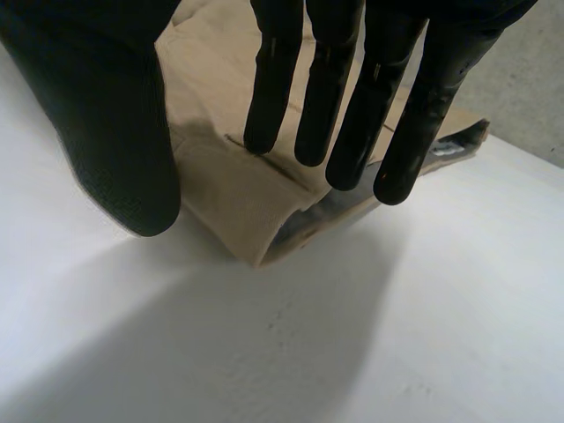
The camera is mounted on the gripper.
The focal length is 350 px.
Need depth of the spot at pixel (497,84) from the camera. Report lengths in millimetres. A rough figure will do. 521 millimeters
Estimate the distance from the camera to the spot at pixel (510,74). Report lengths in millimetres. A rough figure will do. 508 millimeters
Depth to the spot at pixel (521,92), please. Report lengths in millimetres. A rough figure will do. 509 millimeters
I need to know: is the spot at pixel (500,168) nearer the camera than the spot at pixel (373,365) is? no
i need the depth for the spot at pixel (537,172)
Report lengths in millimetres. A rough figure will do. 455 millimeters
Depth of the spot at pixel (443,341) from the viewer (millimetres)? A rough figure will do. 219 millimeters
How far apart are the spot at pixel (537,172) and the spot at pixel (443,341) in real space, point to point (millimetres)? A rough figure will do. 359 millimeters
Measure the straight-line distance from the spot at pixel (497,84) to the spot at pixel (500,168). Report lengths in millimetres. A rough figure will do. 183 millimeters
